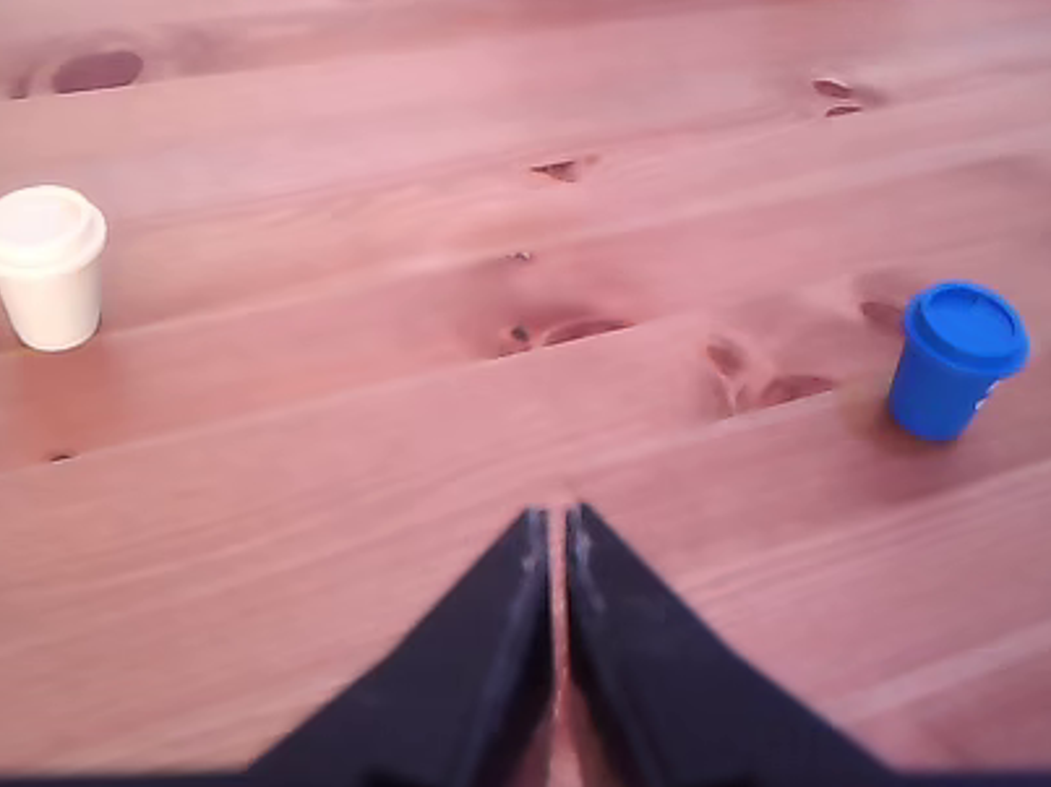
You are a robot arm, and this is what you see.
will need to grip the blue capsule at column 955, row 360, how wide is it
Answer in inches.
1.3 inches

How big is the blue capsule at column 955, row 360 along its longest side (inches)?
2.0 inches

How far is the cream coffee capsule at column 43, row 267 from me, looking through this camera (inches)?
13.2 inches

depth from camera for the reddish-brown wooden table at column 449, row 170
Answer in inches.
17.9 inches

